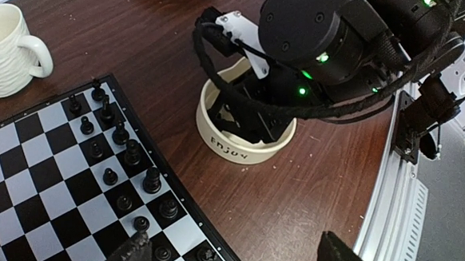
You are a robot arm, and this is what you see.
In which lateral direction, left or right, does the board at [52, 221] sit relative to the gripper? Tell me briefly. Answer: The board at [52, 221] is positioned to the gripper's left.
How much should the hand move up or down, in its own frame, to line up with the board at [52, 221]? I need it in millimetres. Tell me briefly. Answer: Move 99 millimetres down.
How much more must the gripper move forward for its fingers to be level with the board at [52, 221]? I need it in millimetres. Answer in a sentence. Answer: In the pointing direction, the distance still to close between the jaws and the board at [52, 221] is 77 millimetres.
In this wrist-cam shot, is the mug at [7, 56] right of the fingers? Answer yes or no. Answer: No
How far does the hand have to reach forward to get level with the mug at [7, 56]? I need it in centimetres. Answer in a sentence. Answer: Looking down the gripper's axis, the fingertips are behind the mug at [7, 56] by 17.2 centimetres.
